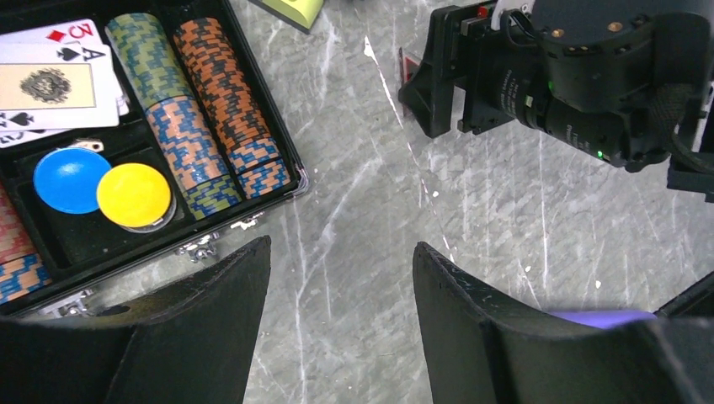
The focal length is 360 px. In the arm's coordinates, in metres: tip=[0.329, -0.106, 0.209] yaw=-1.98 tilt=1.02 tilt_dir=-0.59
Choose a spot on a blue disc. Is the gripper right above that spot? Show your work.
Blue disc: pixel (71, 179)
Where the gripper would land: (290, 245)
Offset right in the image ≈ -0.165 m
Offset up in the image ≈ 0.047 m
Image right, in the arm's axes = (cos(yaw), sin(yaw)) = (cos(-1.98), sin(-1.98)) = (-0.398, -0.917)
Image up, in the arm's axes = (-sin(yaw), cos(yaw)) = (0.917, -0.398)
Move = offset right × image right + offset up × image up = -0.165 × (-0.398, -0.917) + 0.047 × (0.917, -0.398) = (0.109, 0.133) m
New position = tip + move = (0.329, -0.106) + (0.109, 0.133) = (0.438, 0.027) m
Length of the move = √(0.109² + 0.133²) = 0.172 m
Lined up (within 0.02 m)? 0.172 ≥ 0.02, so no
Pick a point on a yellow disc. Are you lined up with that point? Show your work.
Yellow disc: pixel (133, 194)
Where the gripper would land: (290, 245)
Offset right in the image ≈ -0.124 m
Offset up in the image ≈ 0.038 m
Image right, in the arm's axes = (cos(yaw), sin(yaw)) = (cos(-1.98), sin(-1.98)) = (-0.398, -0.917)
Image up, in the arm's axes = (-sin(yaw), cos(yaw)) = (0.917, -0.398)
Move = offset right × image right + offset up × image up = -0.124 × (-0.398, -0.917) + 0.038 × (0.917, -0.398) = (0.084, 0.099) m
New position = tip + move = (0.329, -0.106) + (0.084, 0.099) = (0.413, -0.007) m
Length of the move = √(0.084² + 0.099²) = 0.130 m
Lined up (within 0.02 m)? 0.130 ≥ 0.02, so no
